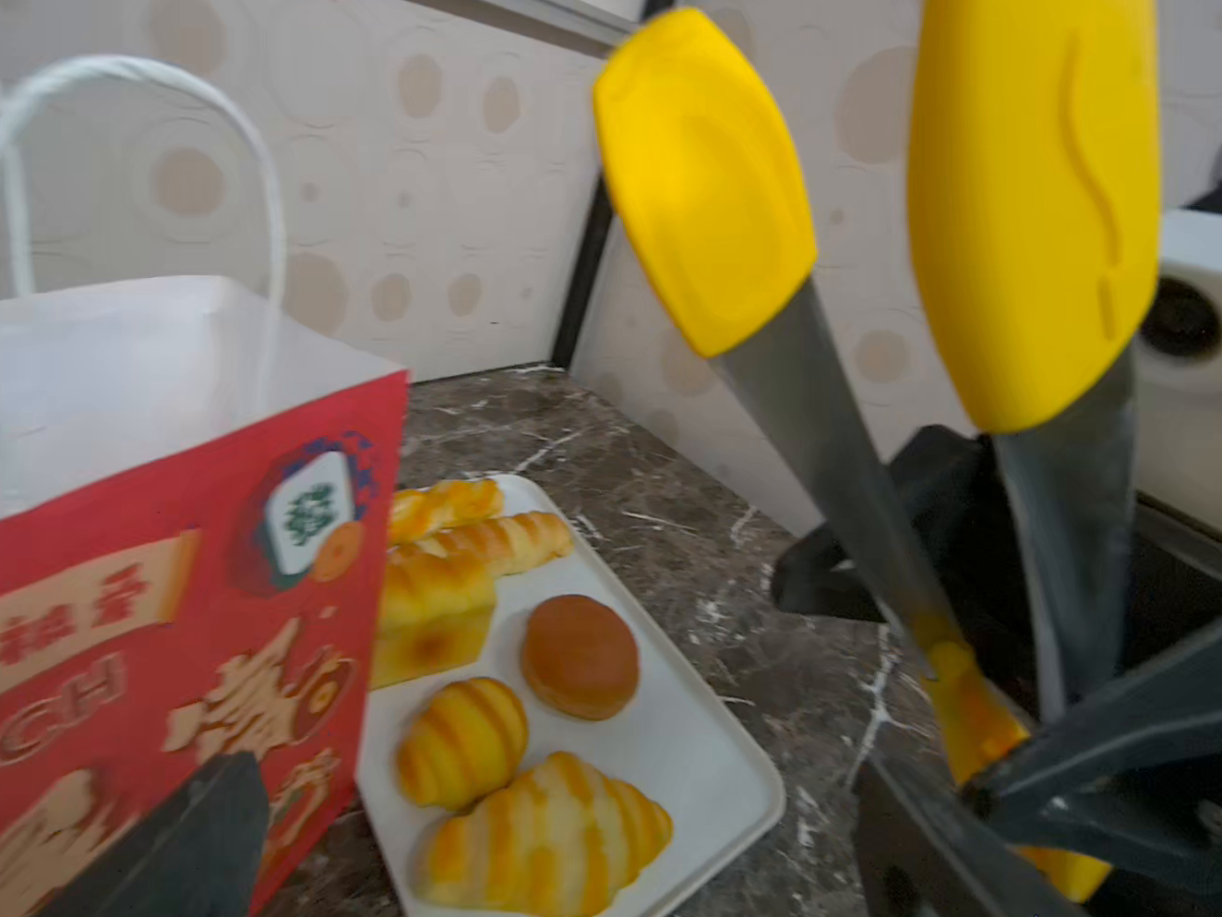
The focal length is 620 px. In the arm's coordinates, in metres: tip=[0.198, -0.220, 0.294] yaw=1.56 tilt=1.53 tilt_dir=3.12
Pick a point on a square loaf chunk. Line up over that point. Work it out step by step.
Square loaf chunk: pixel (437, 608)
Spot straight below the gripper: below the picture
Error right in the picture ≈ -0.026 m
Error up in the picture ≈ 0.254 m
Picture right, in the arm's axes = (cos(yaw), sin(yaw)) = (cos(1.56), sin(1.56)) = (0.011, 1.000)
Picture up, in the arm's axes = (-sin(yaw), cos(yaw)) = (-1.000, 0.011)
Move = error right × picture right + error up × picture up = -0.026 × (0.011, 1.000) + 0.254 × (-1.000, 0.011) = (-0.254, -0.023) m
Target = tip + move = (0.198, -0.220) + (-0.254, -0.023) = (-0.056, -0.243) m
Length of the move = √((-0.254)² + (-0.023)²) = 0.255 m
Already lined up (within 0.02 m)? 0.255 ≥ 0.02, so no
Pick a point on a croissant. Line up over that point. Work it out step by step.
Croissant: pixel (541, 838)
Spot straight below the gripper: below the picture
Error right in the picture ≈ 0.056 m
Error up in the picture ≈ 0.135 m
Picture right, in the arm's axes = (cos(yaw), sin(yaw)) = (cos(1.56), sin(1.56)) = (0.011, 1.000)
Picture up, in the arm's axes = (-sin(yaw), cos(yaw)) = (-1.000, 0.011)
Move = error right × picture right + error up × picture up = 0.056 × (0.011, 1.000) + 0.135 × (-1.000, 0.011) = (-0.134, 0.057) m
Target = tip + move = (0.198, -0.220) + (-0.134, 0.057) = (0.064, -0.163) m
Length of the move = √((-0.134)² + 0.057²) = 0.146 m
Already lined up (within 0.02 m)? 0.146 ≥ 0.02, so no
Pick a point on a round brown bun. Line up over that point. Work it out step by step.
Round brown bun: pixel (579, 656)
Spot straight below the gripper: below the picture
Error right in the picture ≈ 0.080 m
Error up in the picture ≈ 0.259 m
Picture right, in the arm's axes = (cos(yaw), sin(yaw)) = (cos(1.56), sin(1.56)) = (0.011, 1.000)
Picture up, in the arm's axes = (-sin(yaw), cos(yaw)) = (-1.000, 0.011)
Move = error right × picture right + error up × picture up = 0.080 × (0.011, 1.000) + 0.259 × (-1.000, 0.011) = (-0.258, 0.083) m
Target = tip + move = (0.198, -0.220) + (-0.258, 0.083) = (-0.060, -0.137) m
Length of the move = √((-0.258)² + 0.083²) = 0.271 m
Already lined up (within 0.02 m)? 0.271 ≥ 0.02, so no
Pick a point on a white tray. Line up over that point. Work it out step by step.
White tray: pixel (695, 742)
Spot straight below the gripper: below the picture
Error right in the picture ≈ 0.182 m
Error up in the picture ≈ 0.240 m
Picture right, in the arm's axes = (cos(yaw), sin(yaw)) = (cos(1.56), sin(1.56)) = (0.011, 1.000)
Picture up, in the arm's axes = (-sin(yaw), cos(yaw)) = (-1.000, 0.011)
Move = error right × picture right + error up × picture up = 0.182 × (0.011, 1.000) + 0.240 × (-1.000, 0.011) = (-0.238, 0.185) m
Target = tip + move = (0.198, -0.220) + (-0.238, 0.185) = (-0.040, -0.035) m
Length of the move = √((-0.238)² + 0.185²) = 0.301 m
Already lined up (within 0.02 m)? 0.301 ≥ 0.02, so no
